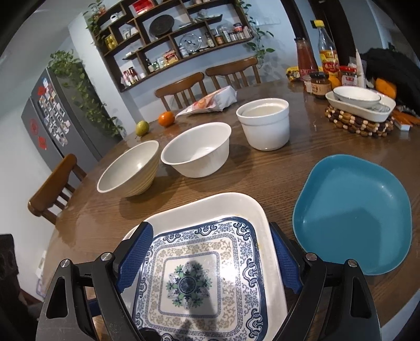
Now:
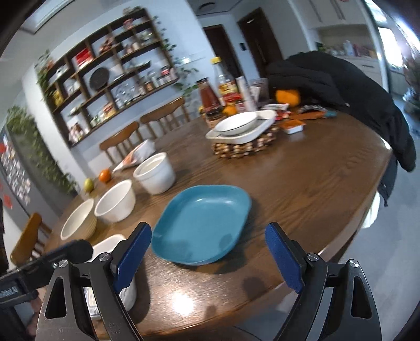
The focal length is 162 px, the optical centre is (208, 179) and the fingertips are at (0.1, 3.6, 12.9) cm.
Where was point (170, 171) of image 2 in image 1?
[288, 124]
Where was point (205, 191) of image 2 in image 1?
[357, 165]
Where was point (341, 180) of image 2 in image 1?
out of view
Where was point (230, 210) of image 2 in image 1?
[387, 200]
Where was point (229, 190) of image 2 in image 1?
[383, 173]
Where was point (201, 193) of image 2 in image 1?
[351, 168]
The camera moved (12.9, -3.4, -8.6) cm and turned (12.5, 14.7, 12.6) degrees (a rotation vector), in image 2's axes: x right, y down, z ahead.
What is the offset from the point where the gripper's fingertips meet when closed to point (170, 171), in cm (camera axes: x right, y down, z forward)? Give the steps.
In image 1: (288, 124)
Lens distortion: too large to triangulate
Estimated depth ≈ 34.1 cm
Right of the camera ≈ -8.2 cm
Down from the camera ≈ -1.8 cm
Offset = (right, down, depth) - fingertips = (-8.2, -1.8, 34.1) - (0.1, 3.6, 12.9) = (-8.3, -5.4, 21.2) cm
Between the fingers? no
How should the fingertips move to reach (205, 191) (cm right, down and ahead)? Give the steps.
In image 1: (357, 165)
Lens distortion: too large to triangulate
Estimated depth ≈ 25.4 cm
Right of the camera = (x - centre x) × depth / focal length = (205 - 208) × 25.4 / 162 = -0.5 cm
Down from the camera = (y - centre y) × depth / focal length = (191 - 179) × 25.4 / 162 = 1.9 cm
Offset = (right, down, depth) - fingertips = (-0.5, 1.9, 25.4) - (0.1, 3.6, 12.9) = (-0.6, -1.7, 12.5) cm
Between the fingers? no
